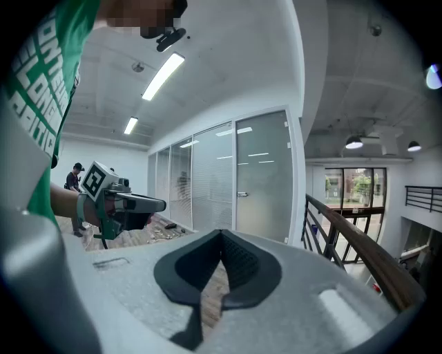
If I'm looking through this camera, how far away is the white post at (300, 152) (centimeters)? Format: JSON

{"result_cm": 118.1}

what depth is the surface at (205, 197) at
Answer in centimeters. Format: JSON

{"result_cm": 209.7}

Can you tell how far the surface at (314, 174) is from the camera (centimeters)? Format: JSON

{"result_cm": 337.2}

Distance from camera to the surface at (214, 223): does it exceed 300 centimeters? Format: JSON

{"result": false}

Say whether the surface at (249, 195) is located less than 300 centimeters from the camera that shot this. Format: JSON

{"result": true}

